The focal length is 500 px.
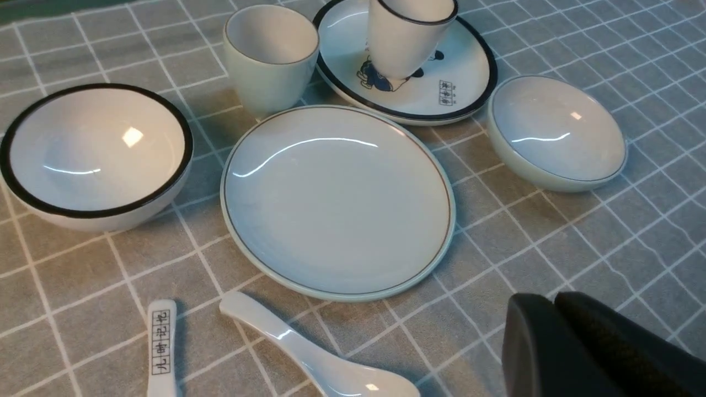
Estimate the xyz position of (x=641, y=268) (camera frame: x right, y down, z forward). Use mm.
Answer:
(246, 55, 430)

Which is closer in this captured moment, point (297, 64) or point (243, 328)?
point (243, 328)

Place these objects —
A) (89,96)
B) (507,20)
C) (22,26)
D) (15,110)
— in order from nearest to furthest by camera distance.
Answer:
(89,96)
(15,110)
(22,26)
(507,20)

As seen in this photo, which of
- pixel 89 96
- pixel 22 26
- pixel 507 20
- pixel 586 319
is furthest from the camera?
pixel 507 20

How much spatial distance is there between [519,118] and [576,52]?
0.17 m

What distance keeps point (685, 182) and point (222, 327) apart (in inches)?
18.32

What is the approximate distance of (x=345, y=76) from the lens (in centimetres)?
47.3

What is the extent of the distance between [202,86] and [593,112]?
361mm

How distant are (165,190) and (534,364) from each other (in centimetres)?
27.4

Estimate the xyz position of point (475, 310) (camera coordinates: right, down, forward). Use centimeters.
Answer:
(9.1, 7.9, 37.5)

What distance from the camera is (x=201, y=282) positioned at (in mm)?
342

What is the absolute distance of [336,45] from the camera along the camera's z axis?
0.49 meters

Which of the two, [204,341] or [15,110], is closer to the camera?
[204,341]

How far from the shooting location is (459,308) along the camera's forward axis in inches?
14.65

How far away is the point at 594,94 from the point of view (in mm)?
554

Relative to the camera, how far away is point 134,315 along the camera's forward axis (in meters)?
0.32

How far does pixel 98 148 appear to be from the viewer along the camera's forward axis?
0.35m

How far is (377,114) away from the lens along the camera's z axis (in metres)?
0.44

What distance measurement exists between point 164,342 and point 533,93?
39.1 centimetres

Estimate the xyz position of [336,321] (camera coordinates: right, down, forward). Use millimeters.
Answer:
(-13, 81, 348)

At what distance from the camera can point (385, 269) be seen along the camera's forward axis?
14.35 inches

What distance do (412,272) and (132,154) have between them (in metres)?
0.22

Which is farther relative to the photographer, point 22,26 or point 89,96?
point 22,26
